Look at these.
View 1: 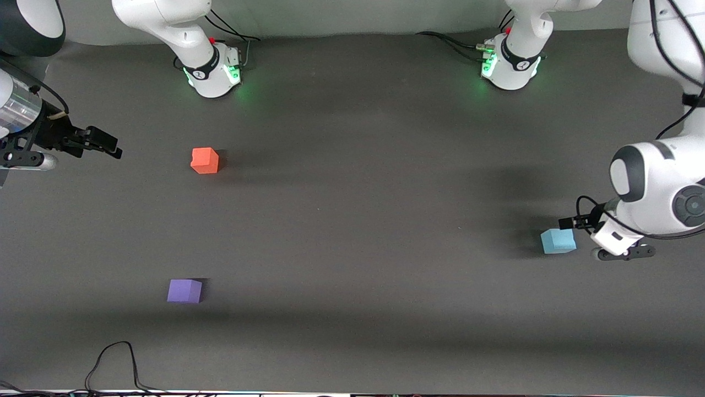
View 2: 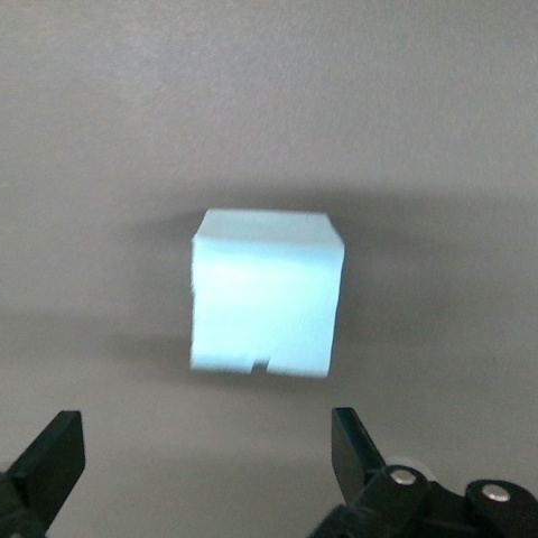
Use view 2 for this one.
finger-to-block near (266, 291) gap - 5.9 cm
